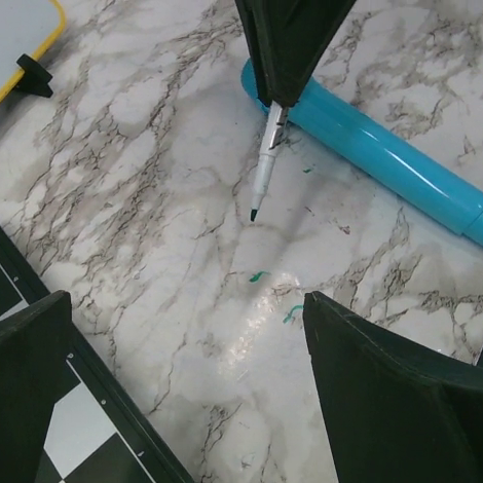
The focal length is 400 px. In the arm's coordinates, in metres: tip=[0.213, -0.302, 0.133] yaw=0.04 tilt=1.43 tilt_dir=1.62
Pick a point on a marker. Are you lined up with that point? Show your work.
Marker: pixel (271, 139)
Where the gripper would land if lowered straight down: (210, 382)
Offset right in the picture: about 0.041 m
Offset up in the picture: about 0.098 m
Picture right, in the arm's axes = (cos(yaw), sin(yaw)) = (cos(0.04), sin(0.04)) = (0.999, 0.040)
Picture up, in the arm's axes = (-sin(yaw), cos(yaw)) = (-0.040, 0.999)
Move = offset right * picture right + offset up * picture up = 0.041 * (0.999, 0.040) + 0.098 * (-0.040, 0.999) = (0.037, 0.100) m
New position = tip + move = (0.213, -0.302) + (0.037, 0.100) = (0.250, -0.202) m
Distance to move = sqrt(0.037^2 + 0.100^2) = 0.107 m
Lined up (within 0.02 m)? 0.107 >= 0.02, so no
